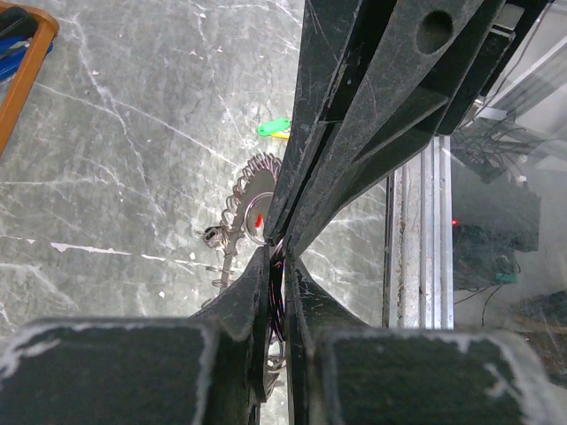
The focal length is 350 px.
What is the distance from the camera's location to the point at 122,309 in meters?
0.42

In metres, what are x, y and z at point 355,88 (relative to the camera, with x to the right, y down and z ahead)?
(0.023, -0.040, 0.109)

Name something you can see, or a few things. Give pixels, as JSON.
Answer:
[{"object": "keyring", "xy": [245, 218]}]

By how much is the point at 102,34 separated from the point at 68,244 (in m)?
0.33

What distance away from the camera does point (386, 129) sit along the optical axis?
0.12 meters

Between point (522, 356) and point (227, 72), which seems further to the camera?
point (227, 72)

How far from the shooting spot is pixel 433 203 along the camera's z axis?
50.8 centimetres

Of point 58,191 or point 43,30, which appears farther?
point 43,30

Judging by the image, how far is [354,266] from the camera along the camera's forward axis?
467 millimetres

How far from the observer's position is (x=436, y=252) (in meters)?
0.48

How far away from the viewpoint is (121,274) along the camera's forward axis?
0.43 m

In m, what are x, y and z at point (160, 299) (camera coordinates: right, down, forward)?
(-0.150, 0.105, 0.427)

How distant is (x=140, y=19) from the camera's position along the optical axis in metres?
0.55

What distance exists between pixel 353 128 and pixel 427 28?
30 mm

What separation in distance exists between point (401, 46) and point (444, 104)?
0.05 metres

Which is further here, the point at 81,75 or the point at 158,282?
the point at 81,75

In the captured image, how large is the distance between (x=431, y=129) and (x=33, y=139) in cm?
52.5

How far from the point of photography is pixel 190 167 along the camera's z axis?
0.48 metres
